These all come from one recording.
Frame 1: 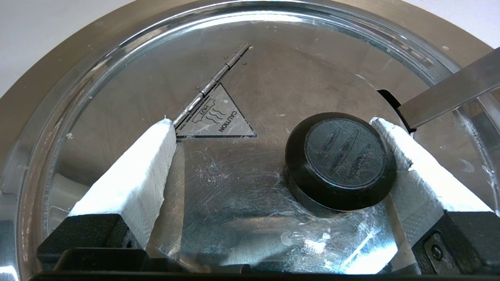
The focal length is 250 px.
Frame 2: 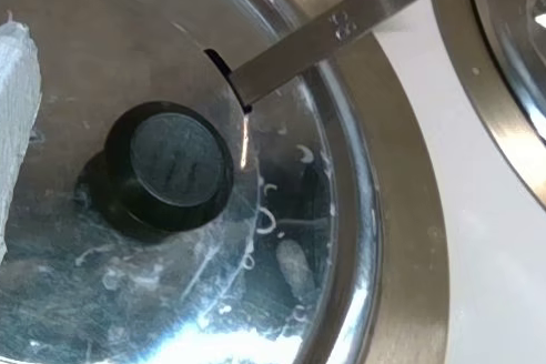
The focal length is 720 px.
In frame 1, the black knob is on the right.
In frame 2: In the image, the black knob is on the left.
